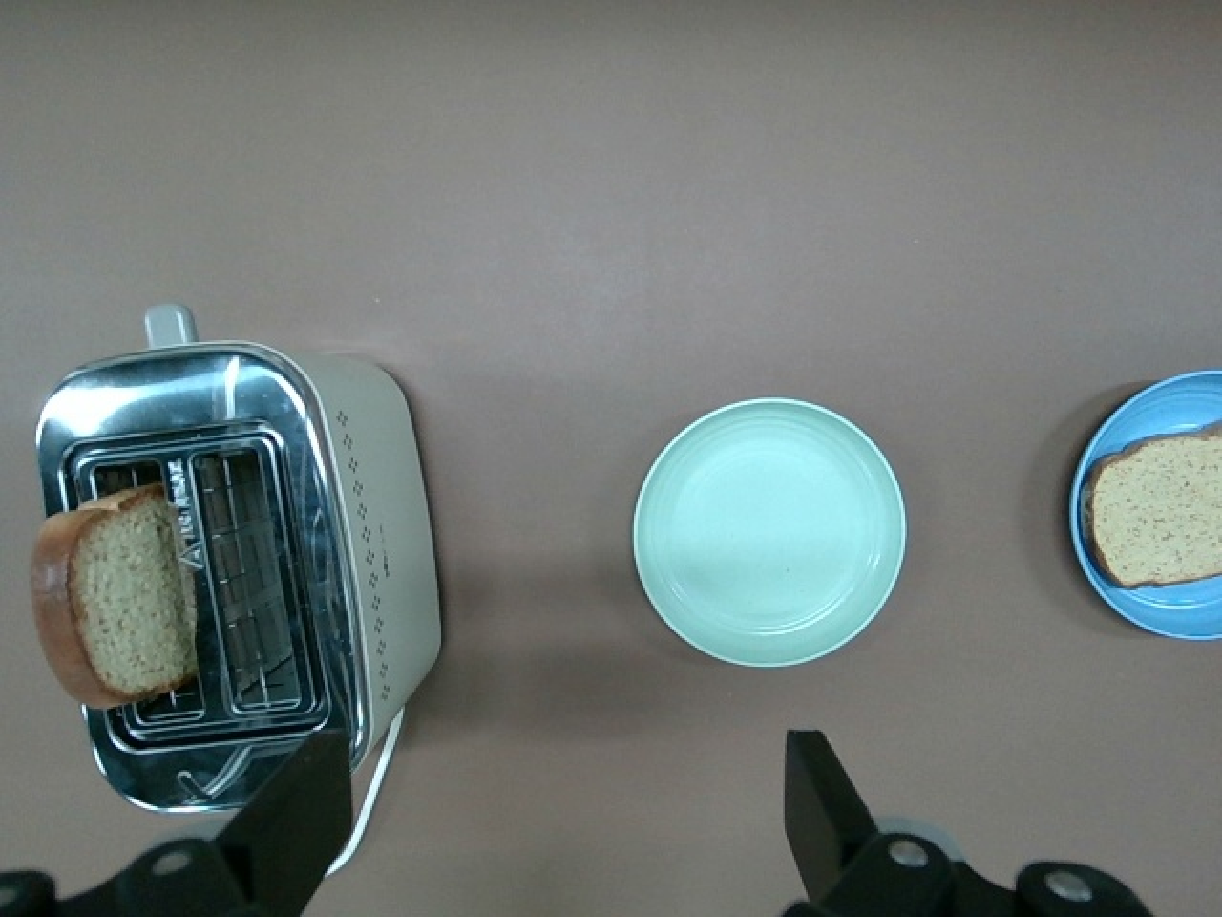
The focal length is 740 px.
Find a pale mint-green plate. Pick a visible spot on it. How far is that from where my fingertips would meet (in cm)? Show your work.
Where the fingertips would meet: at (570, 746), depth ~ 16.4 cm
Pale mint-green plate: at (770, 530), depth ~ 55.5 cm
Ahead = object depth - fingertip depth = 55.5 - 16.4 = 39.1 cm
Right of the fingertips ~ 12.5 cm
Down from the fingertips ~ -1.5 cm
Total distance = sqrt(ahead**2 + right**2 + down**2) = sqrt(39.1**2 + 12.5**2 + (-1.5)**2) = 41.1 cm
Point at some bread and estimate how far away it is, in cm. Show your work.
Position in the image: (111, 597)
Opposite edges: (91, 503), (134, 699)
Size in the image = sqrt((134 - 91)**2 + (699 - 503)**2) = 201 px
True size ~ 9.9 cm
Distance = focal length * true size / size in the image = 740 * 9.9 / 201 = 36.4 cm
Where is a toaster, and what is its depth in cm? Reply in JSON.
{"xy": [281, 457], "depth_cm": 37.8}
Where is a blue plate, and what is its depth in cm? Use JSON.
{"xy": [1186, 402], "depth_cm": 54.3}
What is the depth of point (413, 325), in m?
0.55
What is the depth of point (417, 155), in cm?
53.8
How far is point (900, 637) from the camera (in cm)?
56.8
